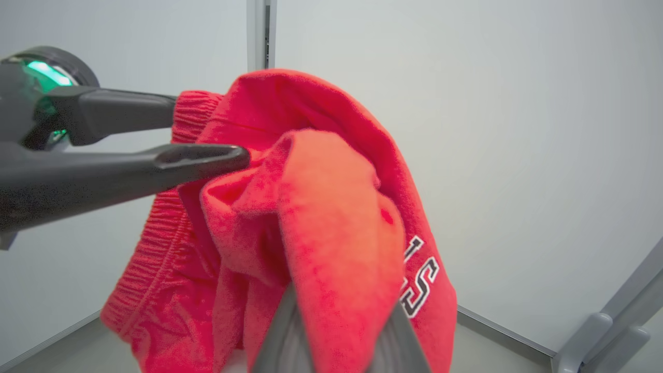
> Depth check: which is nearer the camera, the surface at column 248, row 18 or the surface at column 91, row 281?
surface at column 91, row 281
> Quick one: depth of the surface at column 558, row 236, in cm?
50.7
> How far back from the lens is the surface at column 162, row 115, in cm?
13.8
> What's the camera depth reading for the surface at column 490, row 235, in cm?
57.8
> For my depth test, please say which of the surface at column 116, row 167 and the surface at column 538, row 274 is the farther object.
surface at column 538, row 274
